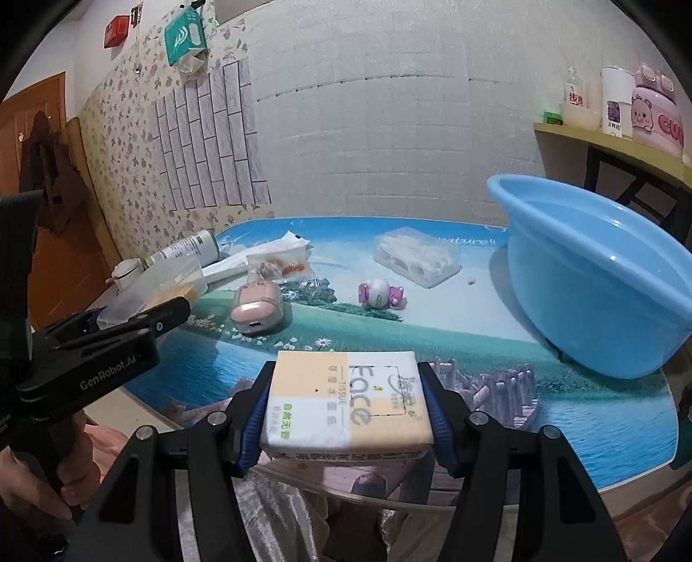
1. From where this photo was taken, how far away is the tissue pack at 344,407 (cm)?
9 cm from the camera.
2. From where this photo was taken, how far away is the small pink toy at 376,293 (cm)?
20 cm from the camera.
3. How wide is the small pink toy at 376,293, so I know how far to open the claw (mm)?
It's about 22 mm across.
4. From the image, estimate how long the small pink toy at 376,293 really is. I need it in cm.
Roughly 3 cm.
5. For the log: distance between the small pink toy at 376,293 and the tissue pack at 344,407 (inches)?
About 5 in apart.
